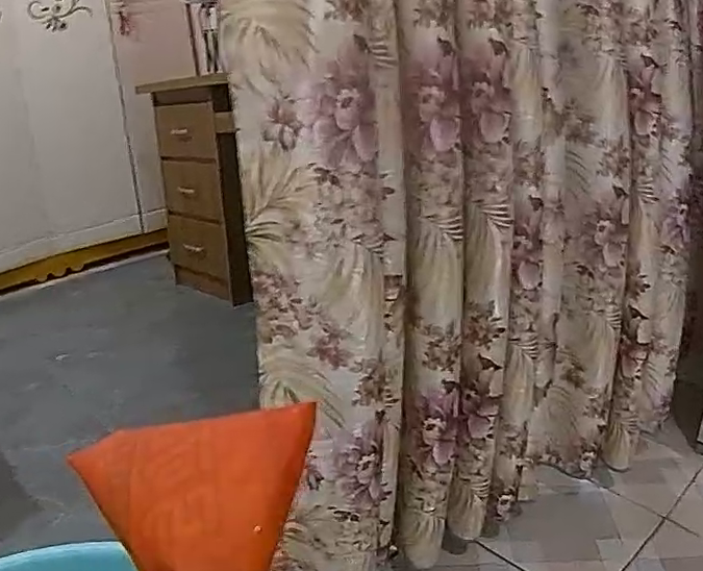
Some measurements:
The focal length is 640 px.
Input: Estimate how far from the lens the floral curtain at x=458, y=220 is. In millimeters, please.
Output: 709
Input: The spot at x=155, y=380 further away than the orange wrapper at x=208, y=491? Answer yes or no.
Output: Yes
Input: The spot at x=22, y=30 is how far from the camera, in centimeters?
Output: 217.4
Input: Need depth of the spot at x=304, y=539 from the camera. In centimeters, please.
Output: 74.7
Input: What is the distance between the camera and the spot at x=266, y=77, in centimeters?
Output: 60.0
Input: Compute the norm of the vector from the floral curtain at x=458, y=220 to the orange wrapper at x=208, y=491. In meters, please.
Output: 0.633
